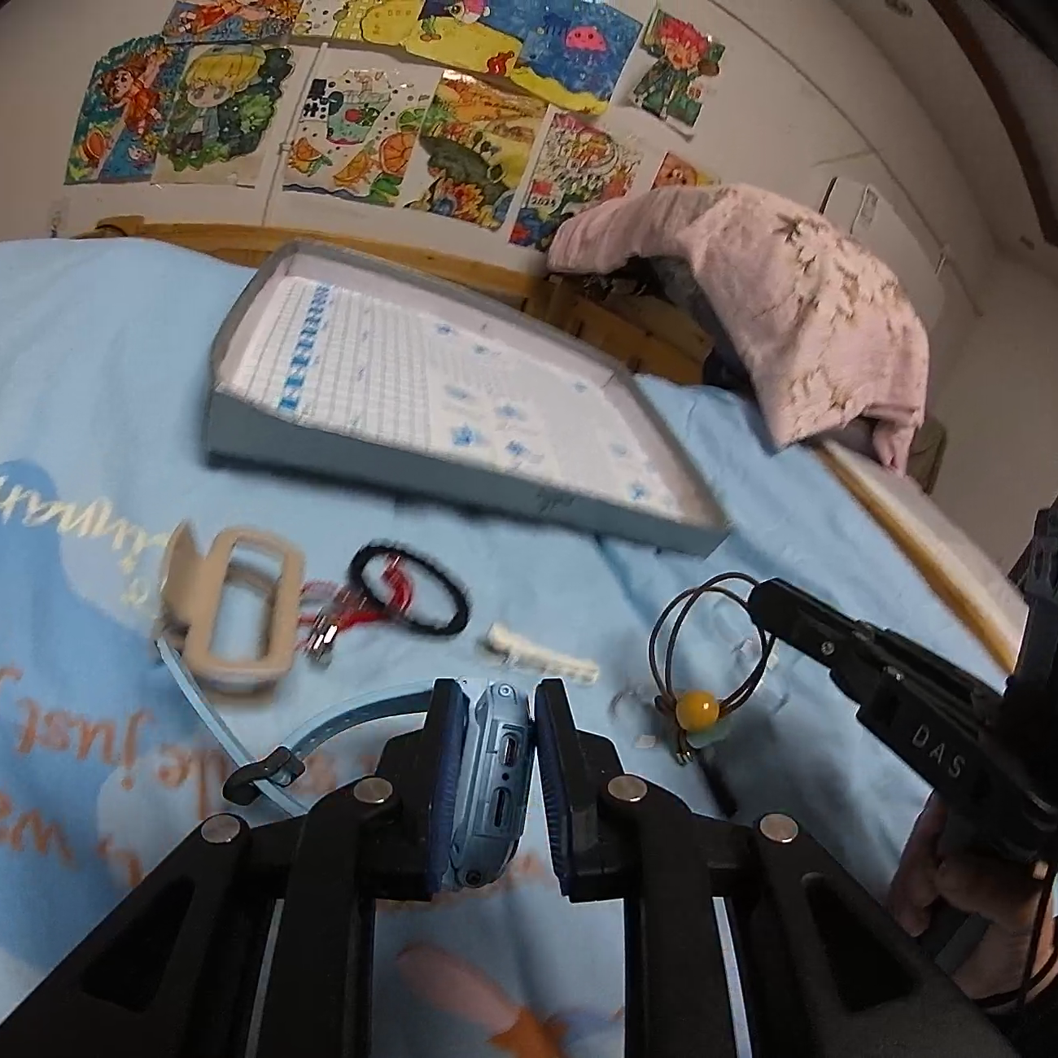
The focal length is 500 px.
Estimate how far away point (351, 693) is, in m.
0.172
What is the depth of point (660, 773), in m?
0.187
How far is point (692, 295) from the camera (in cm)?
65.2
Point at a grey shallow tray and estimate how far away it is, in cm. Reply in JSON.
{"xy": [425, 465], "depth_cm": 24.1}
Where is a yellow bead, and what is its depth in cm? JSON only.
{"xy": [697, 706], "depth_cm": 18.7}
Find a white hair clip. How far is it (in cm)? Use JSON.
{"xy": [547, 656], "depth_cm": 21.7}
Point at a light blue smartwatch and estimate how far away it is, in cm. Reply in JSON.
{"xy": [498, 774], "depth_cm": 9.6}
